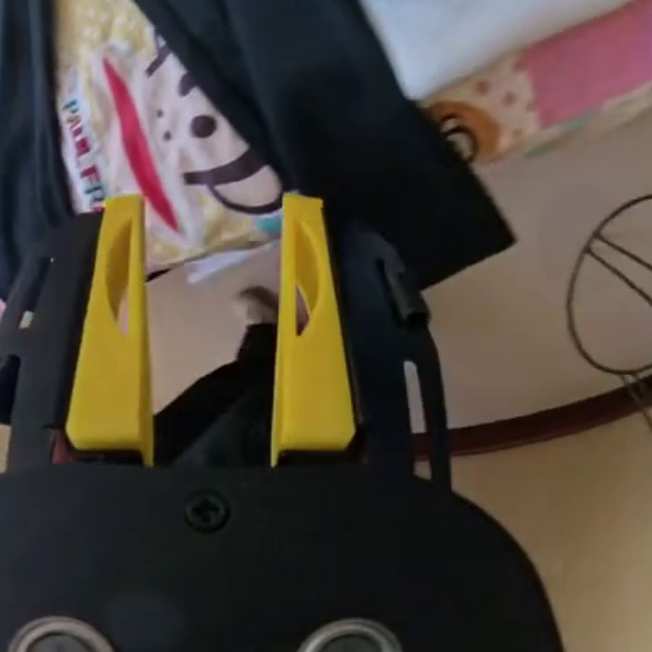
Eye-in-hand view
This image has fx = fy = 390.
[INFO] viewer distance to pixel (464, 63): 16.9 cm
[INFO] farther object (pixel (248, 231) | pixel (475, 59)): Pixel (248, 231)
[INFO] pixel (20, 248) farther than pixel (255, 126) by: 12.4 cm
